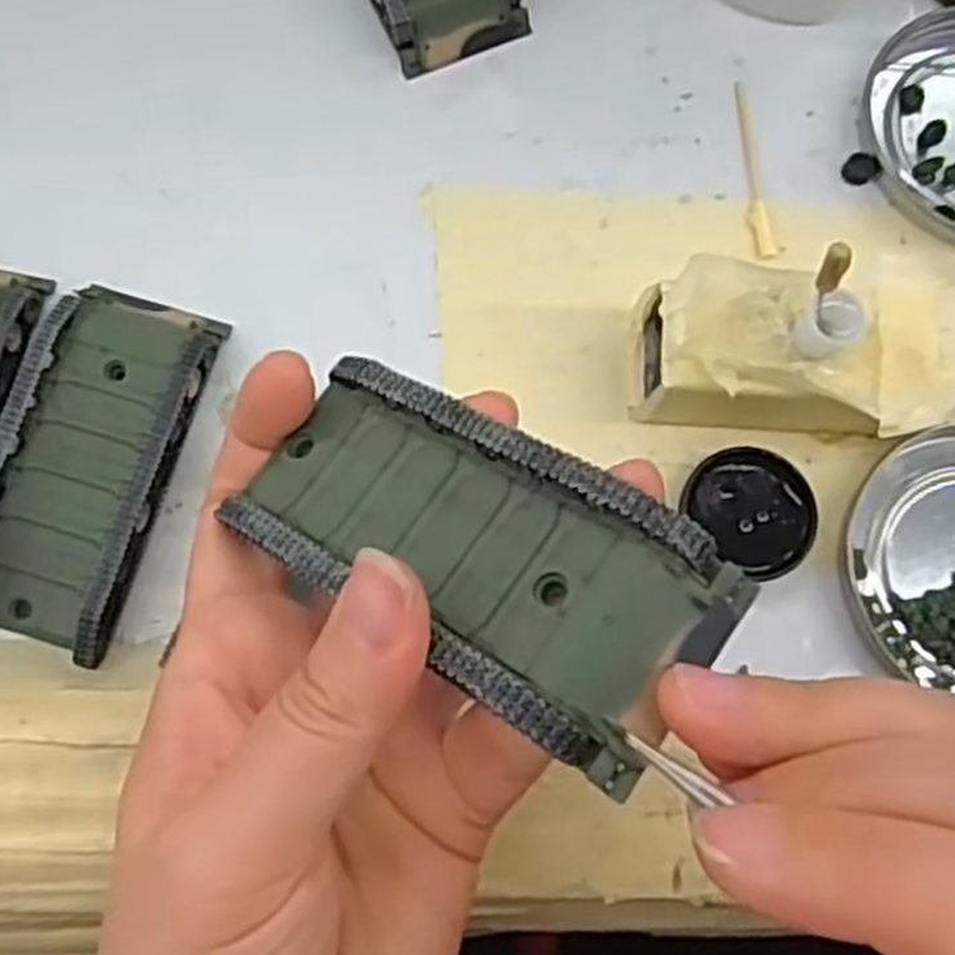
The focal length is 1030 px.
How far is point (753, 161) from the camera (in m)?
0.307
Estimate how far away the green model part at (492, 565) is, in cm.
18.8
